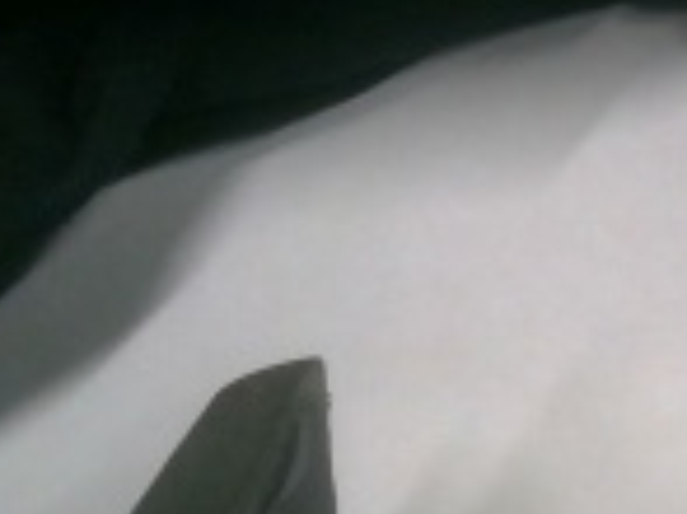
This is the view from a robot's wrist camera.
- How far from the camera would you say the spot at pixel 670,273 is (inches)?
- ~6.3 inches
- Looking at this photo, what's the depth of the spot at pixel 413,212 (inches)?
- ~6.6 inches
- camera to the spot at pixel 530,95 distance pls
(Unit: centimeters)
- ~18.7 centimeters
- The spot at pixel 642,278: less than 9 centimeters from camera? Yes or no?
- no
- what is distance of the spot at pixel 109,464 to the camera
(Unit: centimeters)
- ~13.6 centimeters
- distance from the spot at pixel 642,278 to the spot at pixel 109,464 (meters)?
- ~0.085 meters
